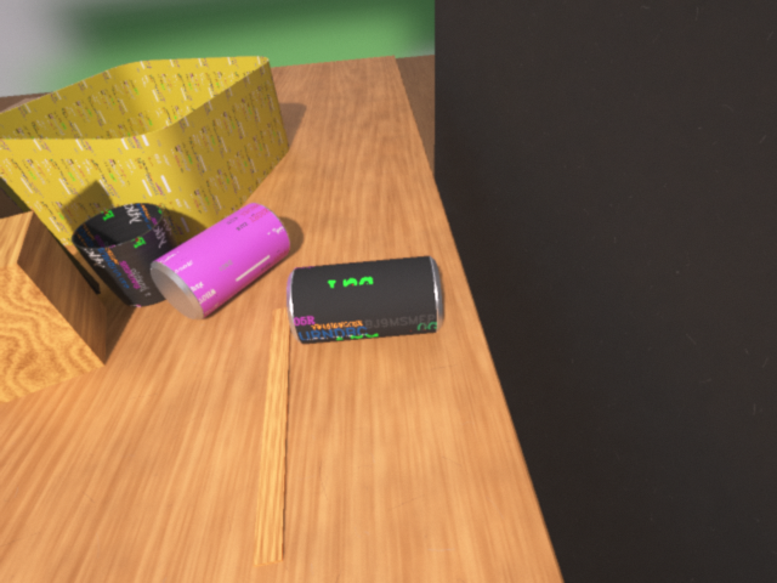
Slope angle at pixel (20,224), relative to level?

0°

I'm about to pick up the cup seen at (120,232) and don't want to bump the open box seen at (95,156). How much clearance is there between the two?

2.1 centimeters

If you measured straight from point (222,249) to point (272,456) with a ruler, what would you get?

19.4 centimeters

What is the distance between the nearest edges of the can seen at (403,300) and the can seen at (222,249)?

6.1 centimeters

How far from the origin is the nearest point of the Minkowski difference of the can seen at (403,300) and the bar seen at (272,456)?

1.1 centimeters

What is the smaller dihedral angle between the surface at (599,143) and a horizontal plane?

90°

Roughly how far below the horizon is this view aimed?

42°

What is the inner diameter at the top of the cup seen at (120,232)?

7.8 centimeters

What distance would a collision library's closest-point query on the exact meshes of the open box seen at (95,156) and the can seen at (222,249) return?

6.3 centimeters

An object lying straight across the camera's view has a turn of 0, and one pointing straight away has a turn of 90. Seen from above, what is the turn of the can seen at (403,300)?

3°

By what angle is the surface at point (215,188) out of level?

90°

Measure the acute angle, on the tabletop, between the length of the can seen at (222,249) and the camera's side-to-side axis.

56°

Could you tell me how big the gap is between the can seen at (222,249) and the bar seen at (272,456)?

4.1 centimeters

